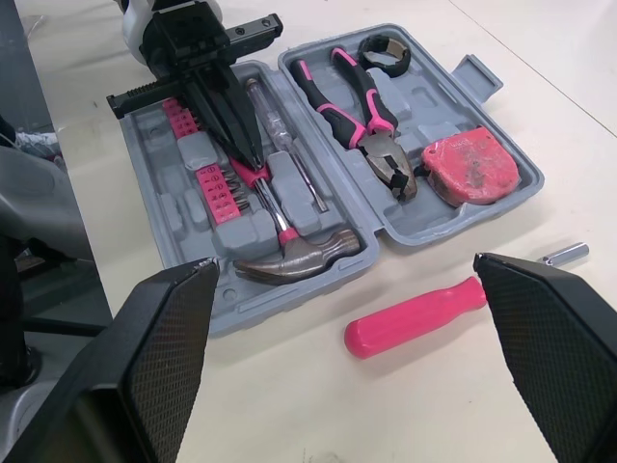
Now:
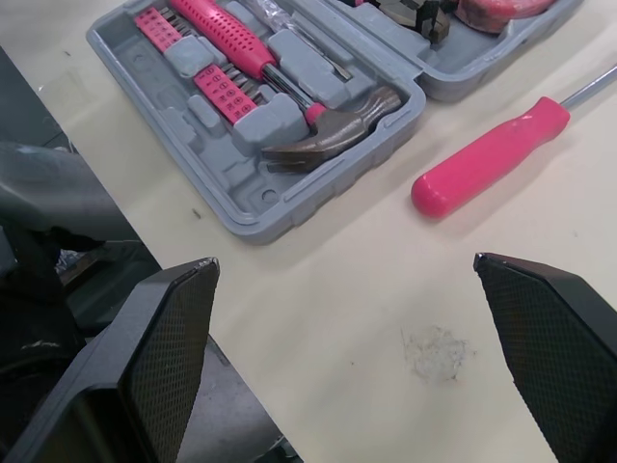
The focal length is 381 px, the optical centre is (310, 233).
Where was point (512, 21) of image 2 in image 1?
[466, 204]
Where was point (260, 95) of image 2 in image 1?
[248, 203]
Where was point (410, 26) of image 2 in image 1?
[385, 182]
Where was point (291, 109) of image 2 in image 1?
[268, 228]
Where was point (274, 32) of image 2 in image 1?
[275, 149]
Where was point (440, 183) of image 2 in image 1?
[368, 331]
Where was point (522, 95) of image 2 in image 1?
[460, 264]
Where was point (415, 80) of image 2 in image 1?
[376, 232]
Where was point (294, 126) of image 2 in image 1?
[267, 243]
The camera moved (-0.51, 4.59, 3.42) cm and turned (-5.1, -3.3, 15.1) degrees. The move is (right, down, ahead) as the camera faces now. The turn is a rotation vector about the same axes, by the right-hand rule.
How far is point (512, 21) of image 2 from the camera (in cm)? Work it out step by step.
In image 1: (466, 204)
Lens distortion: small
Without the rotation = (466, 204) rotated by (5.1, 3.3, -15.1) degrees = (477, 124)
Disparity in y = 124 − 21 = 103 px
Pixels from centre = 124 − 233 = -109 px
Depth = (focal length × move down − pixels from centre × move ahead) ÷ disparity = (381 × 4.59 − (-109) × 3.42) ÷ 103 = (1748.79 − (-372.78)) ÷ 103 = 2121.57 ÷ 103 = 20.6 cm
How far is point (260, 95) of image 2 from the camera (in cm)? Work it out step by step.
In image 1: (248, 203)
Lens distortion: small
Without the rotation = (248, 203) rotated by (5.1, 3.3, -15.1) degrees = (260, 184)
Disparity in y = 184 − 95 = 89 px
Pixels from centre = 184 − 233 = -49 px
Depth = (focal length × move down − pixels from centre × move ahead) ÷ disparity = (381 × 4.59 − (-49) × 3.42) ÷ 89 = (1748.79 − (-167.58)) ÷ 89 = 1916.37 ÷ 89 = 21.5 cm
